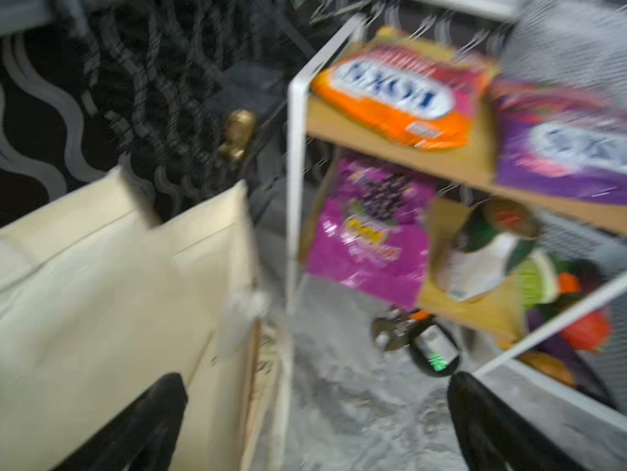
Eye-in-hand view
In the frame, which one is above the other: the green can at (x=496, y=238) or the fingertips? the green can at (x=496, y=238)
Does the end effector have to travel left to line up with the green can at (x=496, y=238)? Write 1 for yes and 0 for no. 0
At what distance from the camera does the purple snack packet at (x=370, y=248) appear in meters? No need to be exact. 0.31
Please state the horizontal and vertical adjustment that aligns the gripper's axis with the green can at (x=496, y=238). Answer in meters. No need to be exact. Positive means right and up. (0.17, -0.03)
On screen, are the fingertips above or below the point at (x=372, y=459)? above
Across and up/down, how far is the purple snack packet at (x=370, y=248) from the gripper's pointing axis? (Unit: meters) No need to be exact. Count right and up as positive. (0.06, -0.06)
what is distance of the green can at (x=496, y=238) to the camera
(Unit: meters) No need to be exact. 0.26
